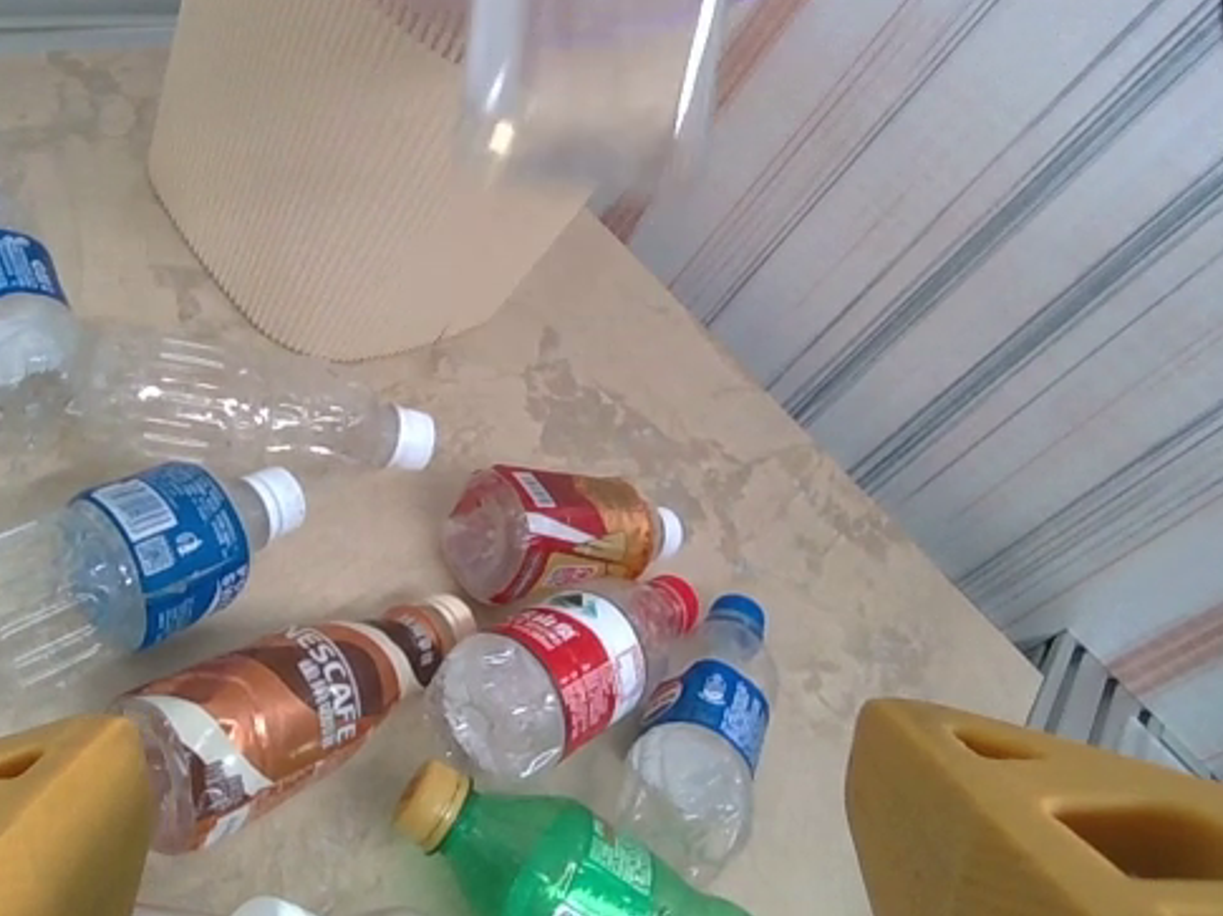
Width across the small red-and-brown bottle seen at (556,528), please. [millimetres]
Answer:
54 mm
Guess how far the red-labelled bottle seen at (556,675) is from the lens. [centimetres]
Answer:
39.2 cm
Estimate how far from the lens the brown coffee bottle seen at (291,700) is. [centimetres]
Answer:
34.4 cm
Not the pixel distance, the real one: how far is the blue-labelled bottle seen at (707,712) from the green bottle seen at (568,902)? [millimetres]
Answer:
122 mm
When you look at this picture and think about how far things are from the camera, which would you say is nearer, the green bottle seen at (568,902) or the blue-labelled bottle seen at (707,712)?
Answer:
the green bottle
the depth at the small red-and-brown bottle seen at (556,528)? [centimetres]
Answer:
45.9 cm
